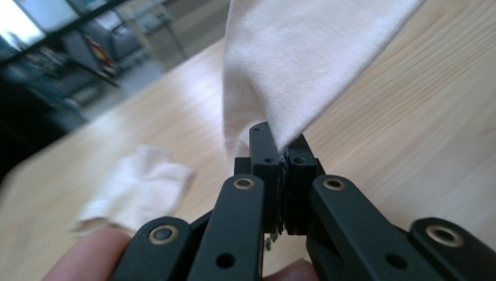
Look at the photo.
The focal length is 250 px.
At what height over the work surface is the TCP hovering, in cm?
The drop is 8 cm.
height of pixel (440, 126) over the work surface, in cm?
It's 0 cm up.
